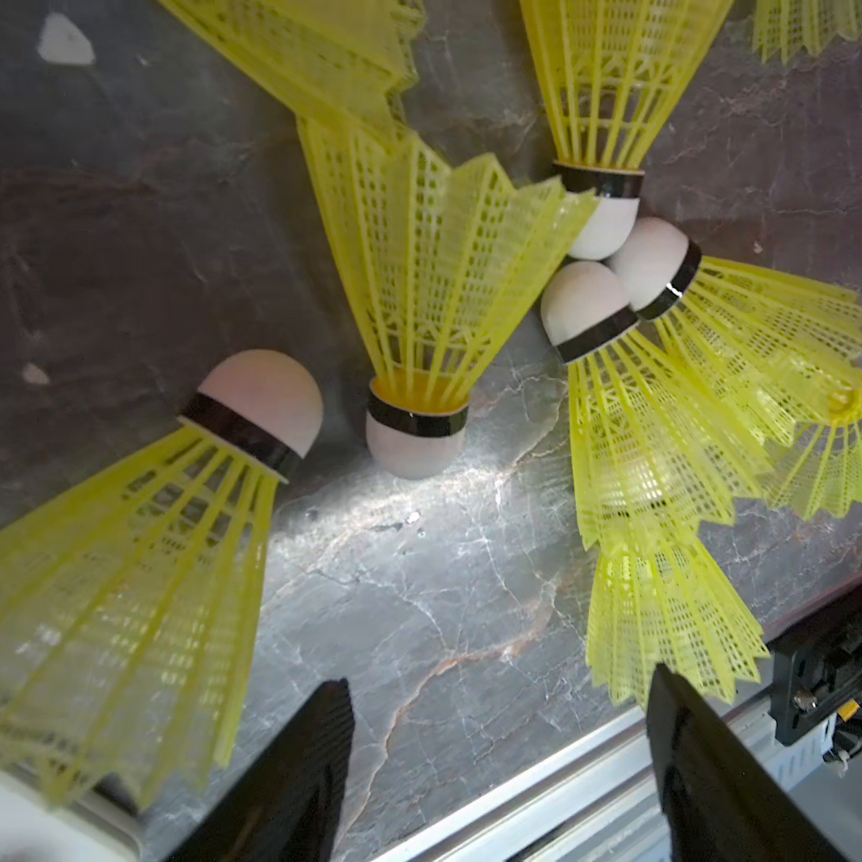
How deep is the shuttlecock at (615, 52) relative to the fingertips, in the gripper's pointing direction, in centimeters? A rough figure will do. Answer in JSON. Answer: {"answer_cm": 8}
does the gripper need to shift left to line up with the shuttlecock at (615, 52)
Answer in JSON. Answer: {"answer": false}
